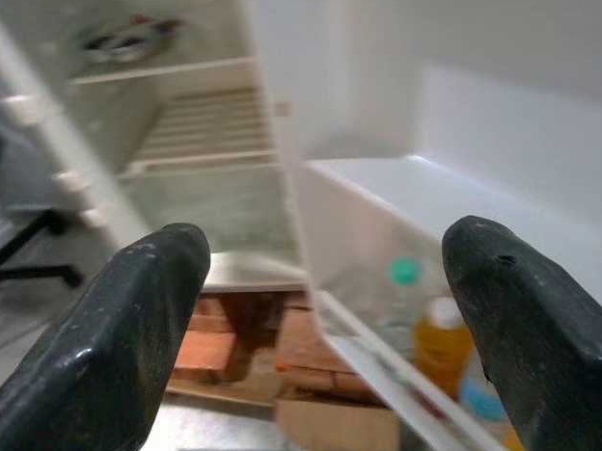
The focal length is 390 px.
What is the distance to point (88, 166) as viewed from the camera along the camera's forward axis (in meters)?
0.650

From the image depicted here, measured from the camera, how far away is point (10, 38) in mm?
521

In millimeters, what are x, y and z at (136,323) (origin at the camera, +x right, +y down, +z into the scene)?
(-27, 16, 63)

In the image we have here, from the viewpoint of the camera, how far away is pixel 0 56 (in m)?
0.511

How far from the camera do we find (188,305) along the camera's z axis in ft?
0.296

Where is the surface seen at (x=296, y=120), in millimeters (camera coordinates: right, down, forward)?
(-4, -103, 381)

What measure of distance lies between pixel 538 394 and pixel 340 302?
47.4 cm

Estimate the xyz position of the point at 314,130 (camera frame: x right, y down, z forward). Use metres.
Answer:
(0.013, -0.096, 0.392)

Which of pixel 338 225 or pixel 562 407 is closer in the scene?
pixel 562 407

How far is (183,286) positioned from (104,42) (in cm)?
69.4

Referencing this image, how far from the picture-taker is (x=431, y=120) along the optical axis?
0.324 metres

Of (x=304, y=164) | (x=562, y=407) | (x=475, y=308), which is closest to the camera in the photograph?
(x=562, y=407)

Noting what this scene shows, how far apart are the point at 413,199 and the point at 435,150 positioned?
0.159 ft

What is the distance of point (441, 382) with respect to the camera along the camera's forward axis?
42.8cm

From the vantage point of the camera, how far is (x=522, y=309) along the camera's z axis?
68 millimetres

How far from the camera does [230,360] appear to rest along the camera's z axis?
87.8 cm

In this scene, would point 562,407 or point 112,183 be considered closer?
point 562,407

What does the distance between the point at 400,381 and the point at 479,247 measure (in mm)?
473

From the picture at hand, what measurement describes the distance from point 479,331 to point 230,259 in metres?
0.774

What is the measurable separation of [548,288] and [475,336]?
0.088 feet

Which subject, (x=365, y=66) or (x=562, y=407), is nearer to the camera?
(x=562, y=407)

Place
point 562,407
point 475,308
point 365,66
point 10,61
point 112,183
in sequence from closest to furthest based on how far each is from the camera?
1. point 562,407
2. point 475,308
3. point 365,66
4. point 10,61
5. point 112,183

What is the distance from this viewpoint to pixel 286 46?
33.4 cm
